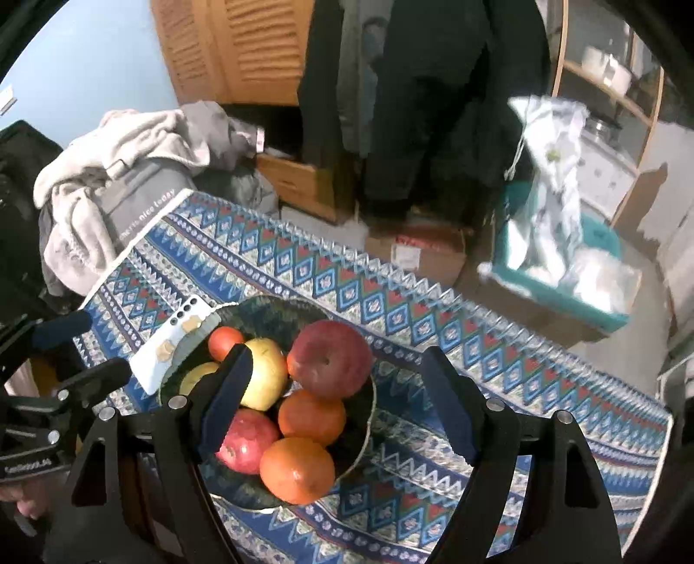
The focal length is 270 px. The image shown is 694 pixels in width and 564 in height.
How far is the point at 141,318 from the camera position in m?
0.352

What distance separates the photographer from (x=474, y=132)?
1.338 feet

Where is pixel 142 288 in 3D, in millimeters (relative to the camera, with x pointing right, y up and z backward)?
(-337, -13, -381)

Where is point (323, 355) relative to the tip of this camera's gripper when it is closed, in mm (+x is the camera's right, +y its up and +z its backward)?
(-11, -26, -88)

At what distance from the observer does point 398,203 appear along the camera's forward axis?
79.1 cm

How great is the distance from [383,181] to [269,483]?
0.495 metres

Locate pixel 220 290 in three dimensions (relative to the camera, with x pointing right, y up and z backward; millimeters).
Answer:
(-174, -14, -379)

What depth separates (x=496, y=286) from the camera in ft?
1.360

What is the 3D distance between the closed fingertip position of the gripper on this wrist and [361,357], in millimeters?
93

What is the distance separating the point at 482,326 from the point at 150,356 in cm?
44.7

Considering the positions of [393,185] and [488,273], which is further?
[393,185]

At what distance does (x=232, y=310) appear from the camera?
0.325 meters

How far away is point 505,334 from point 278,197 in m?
0.858

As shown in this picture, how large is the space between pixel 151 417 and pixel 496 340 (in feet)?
1.103

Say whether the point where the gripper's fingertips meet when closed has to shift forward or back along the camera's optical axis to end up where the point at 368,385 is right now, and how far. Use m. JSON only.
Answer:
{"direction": "forward", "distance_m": 0.110}

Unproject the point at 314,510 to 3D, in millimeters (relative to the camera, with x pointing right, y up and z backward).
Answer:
(-22, -234, -198)

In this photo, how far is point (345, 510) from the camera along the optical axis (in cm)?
18.5

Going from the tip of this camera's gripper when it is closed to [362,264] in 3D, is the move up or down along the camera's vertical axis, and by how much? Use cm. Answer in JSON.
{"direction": "up", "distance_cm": 5.8}

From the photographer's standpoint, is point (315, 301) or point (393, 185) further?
point (393, 185)

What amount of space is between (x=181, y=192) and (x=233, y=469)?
526 mm

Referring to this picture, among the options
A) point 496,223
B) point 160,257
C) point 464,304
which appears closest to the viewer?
point 464,304

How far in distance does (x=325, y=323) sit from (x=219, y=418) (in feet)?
0.523

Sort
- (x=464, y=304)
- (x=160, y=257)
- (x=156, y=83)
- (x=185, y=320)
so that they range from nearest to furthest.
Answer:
(x=464, y=304)
(x=185, y=320)
(x=160, y=257)
(x=156, y=83)

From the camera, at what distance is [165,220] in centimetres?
42.7

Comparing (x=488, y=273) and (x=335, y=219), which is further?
(x=335, y=219)

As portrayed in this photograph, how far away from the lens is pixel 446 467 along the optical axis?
21.4cm

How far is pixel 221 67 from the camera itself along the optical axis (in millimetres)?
573
